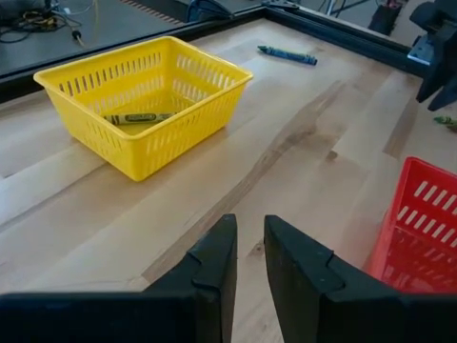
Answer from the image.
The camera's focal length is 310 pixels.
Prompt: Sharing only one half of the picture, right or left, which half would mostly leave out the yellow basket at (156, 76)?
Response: right

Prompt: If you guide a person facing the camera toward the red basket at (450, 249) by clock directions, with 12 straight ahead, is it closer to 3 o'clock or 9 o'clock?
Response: 9 o'clock

